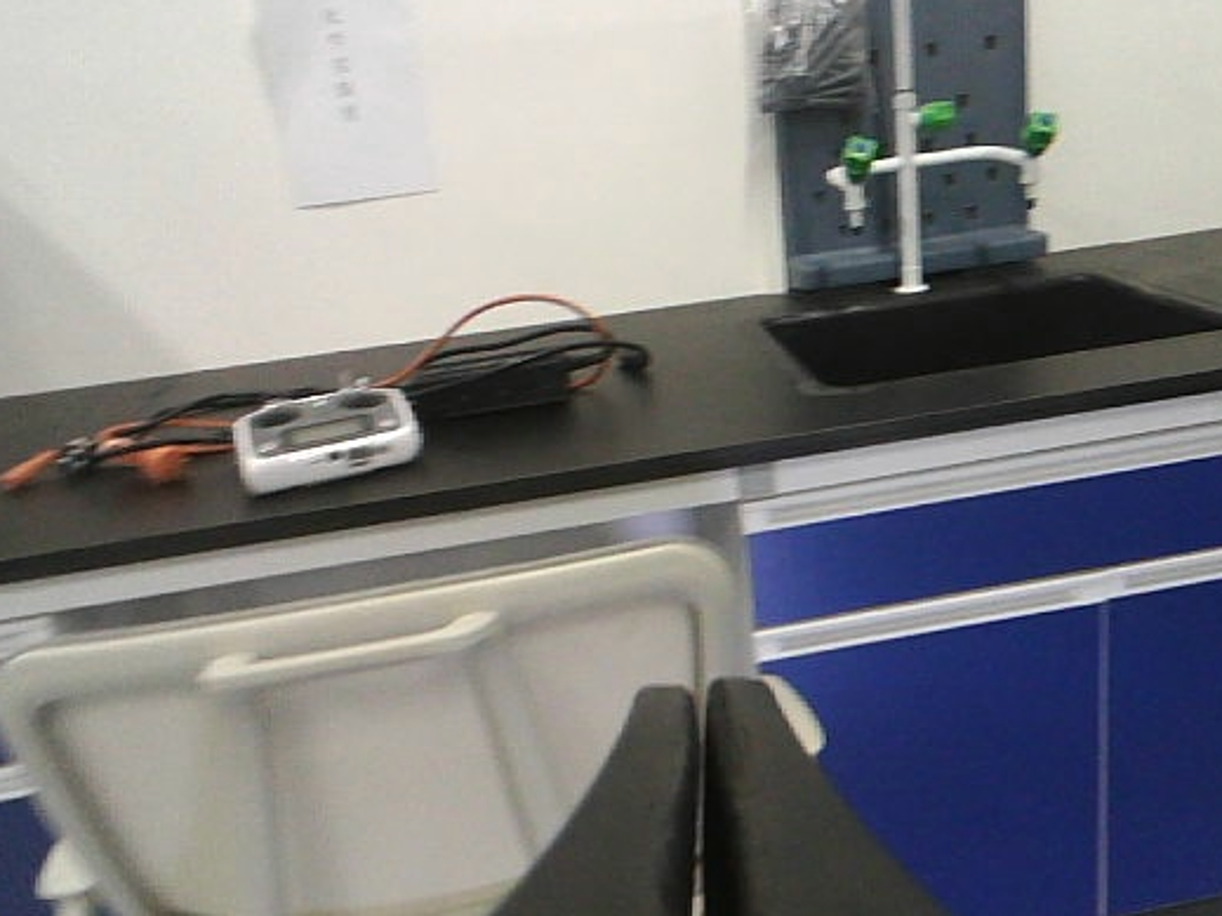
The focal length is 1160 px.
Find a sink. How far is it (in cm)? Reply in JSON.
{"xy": [994, 328], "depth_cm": 164.2}
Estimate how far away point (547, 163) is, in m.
1.70
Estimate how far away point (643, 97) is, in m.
1.70
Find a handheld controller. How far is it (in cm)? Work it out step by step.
Position in the image: (326, 436)
Endpoints: (233, 456), (418, 418)
Size in pixels = sqrt((418 - 233)^2 + (456 - 418)^2) = 189 px
True size ≈ 17.5 cm
Distance = focal length * true size / size in pixels = 1160 * 17.5 / 189 = 107.4 cm
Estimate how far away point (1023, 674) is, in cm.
127.5
